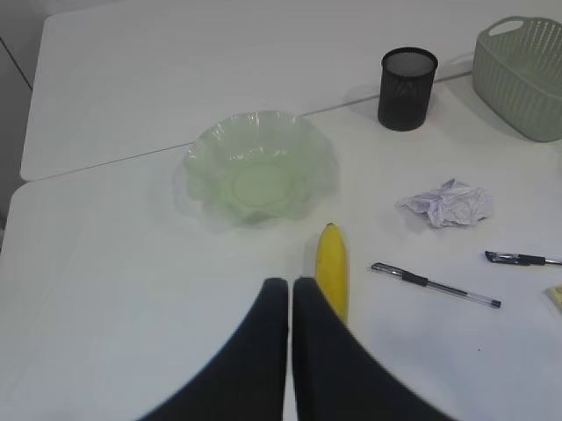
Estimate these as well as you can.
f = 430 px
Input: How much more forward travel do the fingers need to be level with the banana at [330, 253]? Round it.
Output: Approx. 37 centimeters.
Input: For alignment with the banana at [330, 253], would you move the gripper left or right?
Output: Right, as far as I can tell.
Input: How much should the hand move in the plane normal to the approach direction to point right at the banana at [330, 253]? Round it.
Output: Move the gripper 6 centimeters right and 18 centimeters down.
